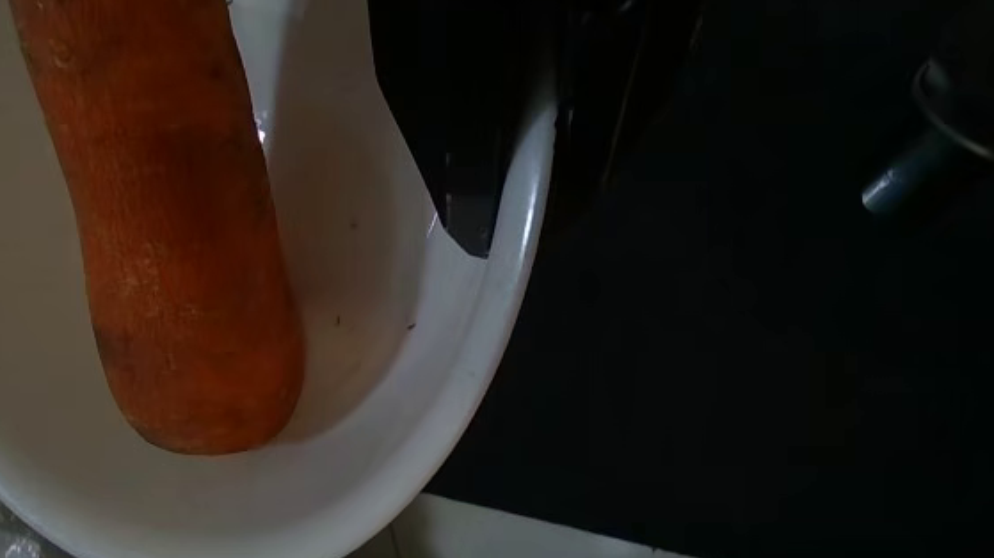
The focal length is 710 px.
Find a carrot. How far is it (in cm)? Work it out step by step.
Position in the image: (160, 162)
Edge pixels: (68, 186), (258, 137)
Size in pixels = √((258 − 68)² + (186 − 137)²) = 196 px
Actual size ≈ 3.0 cm
Depth = focal length × actual size / size in pixels = 710 × 3.0 / 196 = 10.9 cm
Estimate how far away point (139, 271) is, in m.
0.109
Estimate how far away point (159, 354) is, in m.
0.114
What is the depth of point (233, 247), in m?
0.112
